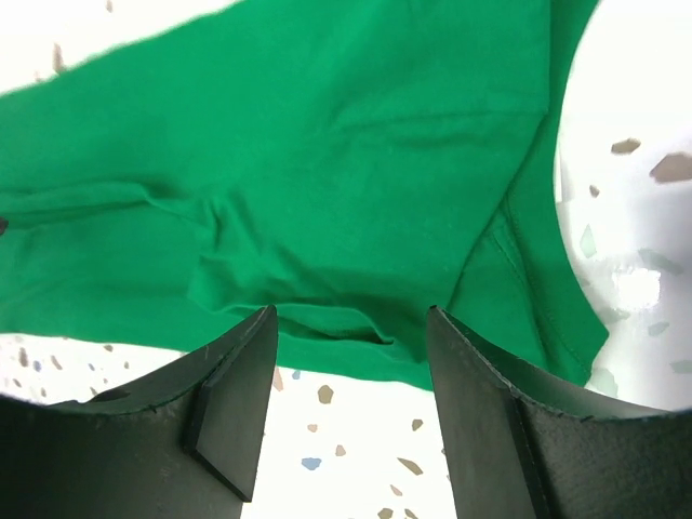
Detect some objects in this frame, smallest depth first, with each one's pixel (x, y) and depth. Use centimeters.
1. white speckled plate: [624, 160], 18.0 cm
2. green cloth: [354, 169], 22.7 cm

